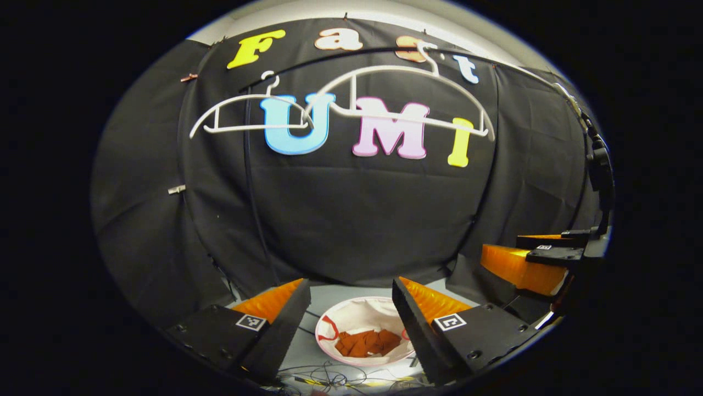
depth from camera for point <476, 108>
27.7 in.
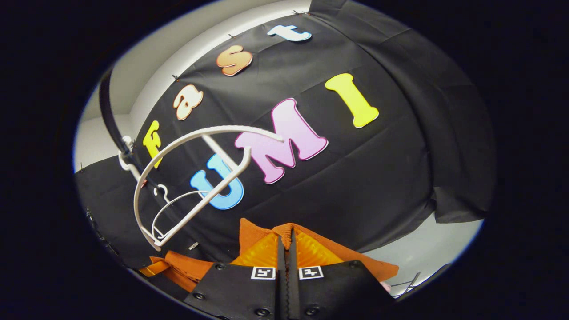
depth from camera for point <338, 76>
20.8 in.
